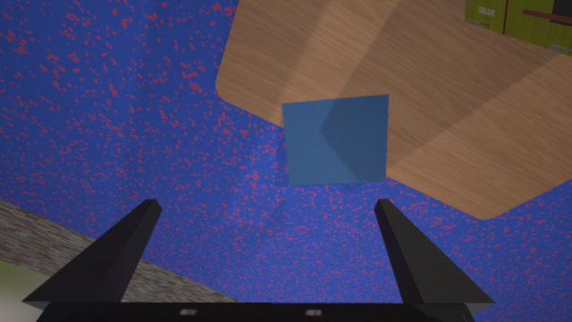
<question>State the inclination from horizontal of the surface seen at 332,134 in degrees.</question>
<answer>24 degrees</answer>
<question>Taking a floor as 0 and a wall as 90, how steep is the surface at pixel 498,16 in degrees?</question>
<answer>90 degrees</answer>
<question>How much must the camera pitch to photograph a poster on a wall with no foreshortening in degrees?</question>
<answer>49 degrees</answer>
